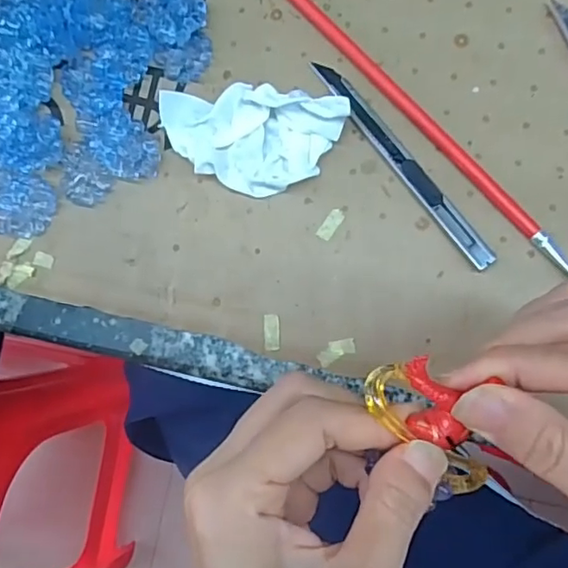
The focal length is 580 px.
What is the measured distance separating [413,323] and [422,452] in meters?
0.115

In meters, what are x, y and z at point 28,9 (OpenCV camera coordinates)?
(-0.143, -0.153, 0.318)

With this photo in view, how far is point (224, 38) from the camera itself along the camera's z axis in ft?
1.064

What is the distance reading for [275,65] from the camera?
0.320m

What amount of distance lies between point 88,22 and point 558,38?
0.247m

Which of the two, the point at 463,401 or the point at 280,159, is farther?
the point at 280,159

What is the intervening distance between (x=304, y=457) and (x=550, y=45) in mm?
252

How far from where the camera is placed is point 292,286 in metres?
0.305

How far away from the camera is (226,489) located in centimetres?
17.1

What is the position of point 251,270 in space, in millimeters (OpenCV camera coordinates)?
(-17, -7, 308)

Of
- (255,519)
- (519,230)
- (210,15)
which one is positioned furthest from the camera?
(210,15)

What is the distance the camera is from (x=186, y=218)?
1.026 ft

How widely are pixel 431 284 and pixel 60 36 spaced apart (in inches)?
9.48

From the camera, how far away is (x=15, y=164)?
1.032ft

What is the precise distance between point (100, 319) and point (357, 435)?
18.2cm

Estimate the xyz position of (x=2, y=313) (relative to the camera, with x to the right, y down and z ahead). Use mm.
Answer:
(-163, 17, 326)

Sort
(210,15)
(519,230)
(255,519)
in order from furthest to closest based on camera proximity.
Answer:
(210,15) → (519,230) → (255,519)

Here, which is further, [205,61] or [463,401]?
[205,61]

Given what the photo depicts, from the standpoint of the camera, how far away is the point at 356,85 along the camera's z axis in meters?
0.311

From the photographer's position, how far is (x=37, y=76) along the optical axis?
318mm

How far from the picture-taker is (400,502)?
17.8 centimetres

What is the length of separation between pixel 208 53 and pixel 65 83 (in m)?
0.083
